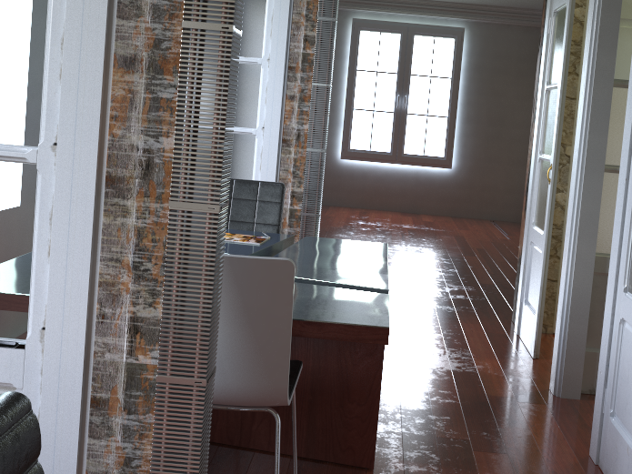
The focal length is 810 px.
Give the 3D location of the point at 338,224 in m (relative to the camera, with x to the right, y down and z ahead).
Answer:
(0.28, -0.16, 9.71)

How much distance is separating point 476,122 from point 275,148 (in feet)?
22.5

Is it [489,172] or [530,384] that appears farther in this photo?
[489,172]

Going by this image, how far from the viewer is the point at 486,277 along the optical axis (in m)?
7.05

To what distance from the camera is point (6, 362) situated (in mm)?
1951

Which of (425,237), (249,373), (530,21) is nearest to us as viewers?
(249,373)

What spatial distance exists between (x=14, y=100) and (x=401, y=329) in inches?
141

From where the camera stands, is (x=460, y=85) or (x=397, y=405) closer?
(x=397, y=405)

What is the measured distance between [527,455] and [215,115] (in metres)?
2.22

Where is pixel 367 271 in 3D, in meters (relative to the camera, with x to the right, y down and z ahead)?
(0.22, 0.15, 3.47)

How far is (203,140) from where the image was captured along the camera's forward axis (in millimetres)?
1787

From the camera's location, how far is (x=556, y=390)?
4058 millimetres

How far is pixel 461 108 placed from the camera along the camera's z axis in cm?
1121

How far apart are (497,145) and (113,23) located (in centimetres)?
994

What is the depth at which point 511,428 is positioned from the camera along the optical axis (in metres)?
3.60

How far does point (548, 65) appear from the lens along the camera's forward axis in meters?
4.85

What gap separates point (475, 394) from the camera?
4.02m

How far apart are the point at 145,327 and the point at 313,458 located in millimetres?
1471

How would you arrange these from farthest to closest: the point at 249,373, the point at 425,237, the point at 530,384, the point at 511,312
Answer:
1. the point at 425,237
2. the point at 511,312
3. the point at 530,384
4. the point at 249,373

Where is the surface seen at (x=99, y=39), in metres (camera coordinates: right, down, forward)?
(-0.48, -0.44, 1.81)

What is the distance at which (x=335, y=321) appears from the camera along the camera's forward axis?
2607 mm

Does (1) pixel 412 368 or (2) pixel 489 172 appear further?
(2) pixel 489 172

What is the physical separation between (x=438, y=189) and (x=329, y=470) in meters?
8.64
